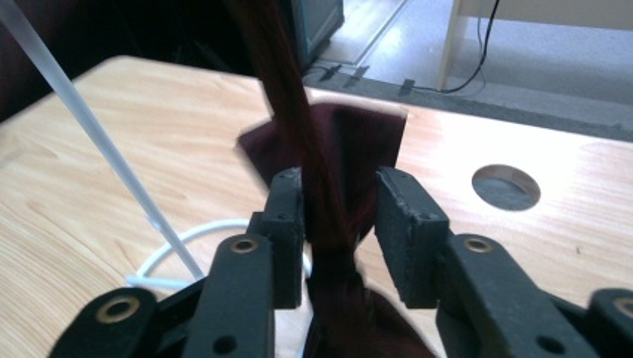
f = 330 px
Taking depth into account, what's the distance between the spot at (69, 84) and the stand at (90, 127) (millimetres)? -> 16
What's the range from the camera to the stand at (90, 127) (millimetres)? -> 115
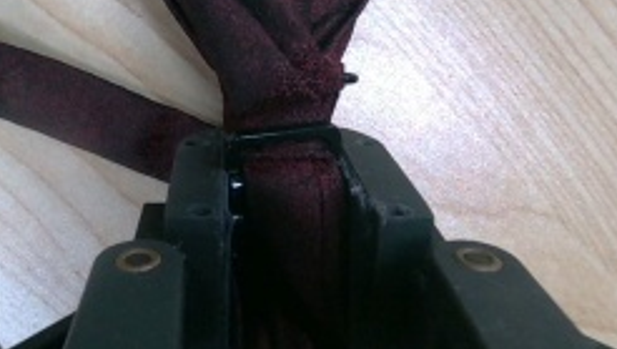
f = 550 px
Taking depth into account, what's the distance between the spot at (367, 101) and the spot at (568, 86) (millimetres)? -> 44
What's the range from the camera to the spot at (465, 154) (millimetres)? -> 120
